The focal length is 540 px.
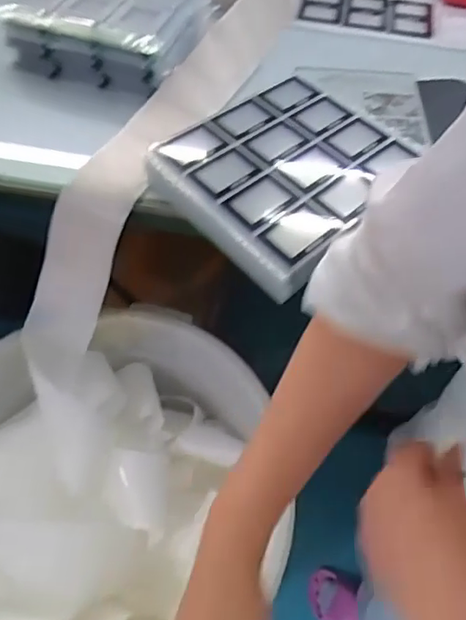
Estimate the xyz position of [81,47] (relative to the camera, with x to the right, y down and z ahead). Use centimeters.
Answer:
(-23.9, -41.6, 82.9)

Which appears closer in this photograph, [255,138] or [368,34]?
[255,138]

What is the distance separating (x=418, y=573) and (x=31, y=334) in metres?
0.62

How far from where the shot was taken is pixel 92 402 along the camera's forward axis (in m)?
0.83

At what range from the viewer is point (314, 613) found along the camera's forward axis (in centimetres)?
115.4

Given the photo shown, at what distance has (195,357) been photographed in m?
0.87

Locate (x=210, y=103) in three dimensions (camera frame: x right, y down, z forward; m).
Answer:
(-0.039, -0.362, 0.910)

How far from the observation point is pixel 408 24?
98.1cm

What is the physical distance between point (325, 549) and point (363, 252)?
104.6 cm

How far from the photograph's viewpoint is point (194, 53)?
2.921ft

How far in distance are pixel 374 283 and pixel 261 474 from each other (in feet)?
0.54

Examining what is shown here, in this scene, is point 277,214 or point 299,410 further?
point 277,214

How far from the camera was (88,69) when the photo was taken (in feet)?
2.84

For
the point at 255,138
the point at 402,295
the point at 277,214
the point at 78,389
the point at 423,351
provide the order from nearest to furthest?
the point at 402,295 < the point at 423,351 < the point at 277,214 < the point at 255,138 < the point at 78,389

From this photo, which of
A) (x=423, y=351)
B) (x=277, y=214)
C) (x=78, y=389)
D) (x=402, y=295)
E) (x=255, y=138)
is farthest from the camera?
(x=78, y=389)

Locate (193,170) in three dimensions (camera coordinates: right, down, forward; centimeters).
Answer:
(-5.1, -18.5, 69.6)

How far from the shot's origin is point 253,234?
2.139 feet

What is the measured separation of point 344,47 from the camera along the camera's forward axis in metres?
0.94

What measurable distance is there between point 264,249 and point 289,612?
844mm

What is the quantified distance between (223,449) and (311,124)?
1.739 feet

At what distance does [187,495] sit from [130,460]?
0.540ft

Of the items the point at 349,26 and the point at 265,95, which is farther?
the point at 349,26

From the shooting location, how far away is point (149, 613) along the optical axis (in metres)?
0.88
